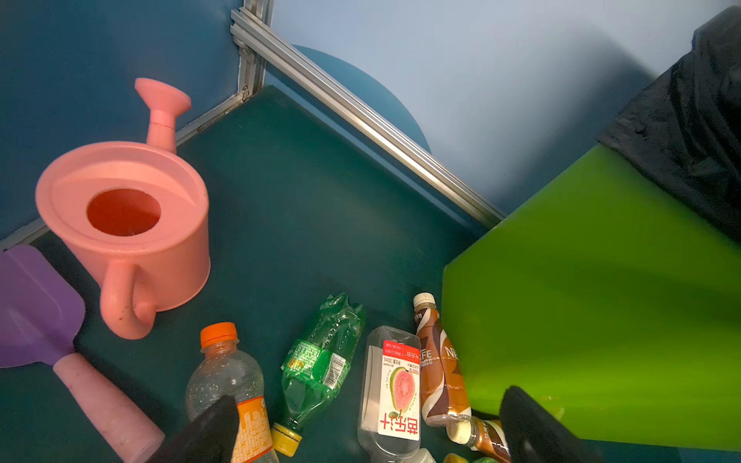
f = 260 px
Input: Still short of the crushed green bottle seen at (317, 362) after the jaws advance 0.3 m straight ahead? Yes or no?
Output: No
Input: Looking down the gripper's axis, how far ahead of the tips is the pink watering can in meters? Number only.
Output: 0.133
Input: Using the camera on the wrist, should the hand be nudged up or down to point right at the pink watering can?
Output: up
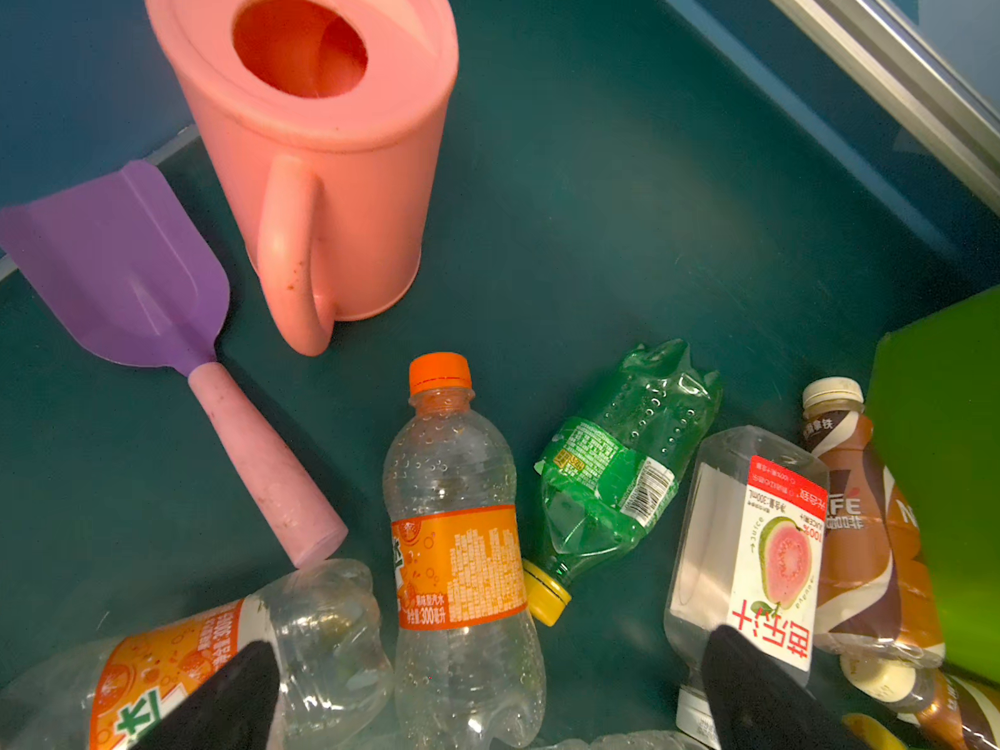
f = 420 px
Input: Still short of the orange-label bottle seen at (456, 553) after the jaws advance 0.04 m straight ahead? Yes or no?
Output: Yes
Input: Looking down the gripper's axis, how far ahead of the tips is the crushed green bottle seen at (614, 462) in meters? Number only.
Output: 0.124
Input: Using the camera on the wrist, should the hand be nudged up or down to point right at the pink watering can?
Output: up
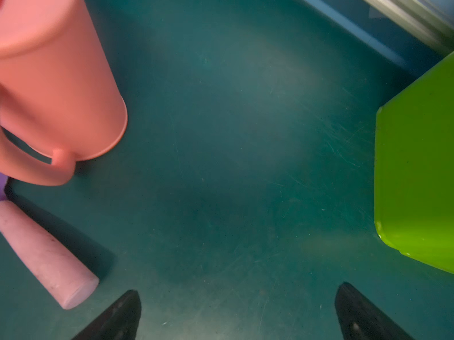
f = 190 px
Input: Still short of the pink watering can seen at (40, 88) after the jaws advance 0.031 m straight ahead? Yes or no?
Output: Yes
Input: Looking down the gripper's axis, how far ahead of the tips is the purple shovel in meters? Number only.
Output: 0.036
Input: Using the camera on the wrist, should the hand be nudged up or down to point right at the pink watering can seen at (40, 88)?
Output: up
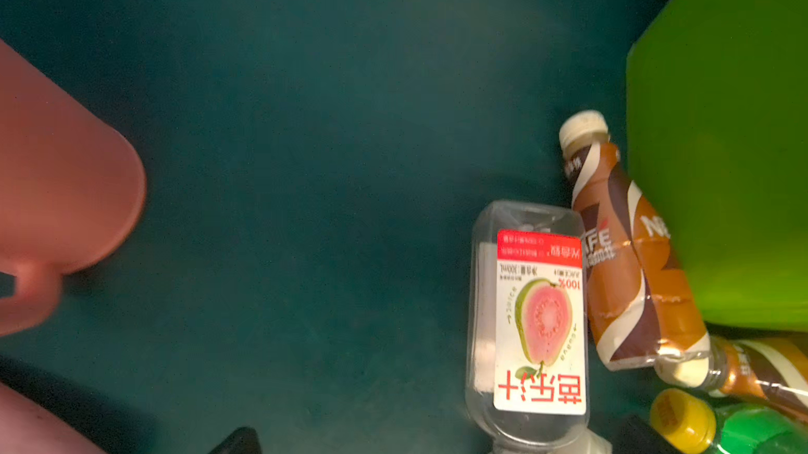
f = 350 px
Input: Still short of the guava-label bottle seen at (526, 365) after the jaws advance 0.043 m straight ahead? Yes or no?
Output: Yes
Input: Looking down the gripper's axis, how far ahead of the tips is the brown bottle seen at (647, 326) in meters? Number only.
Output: 0.088
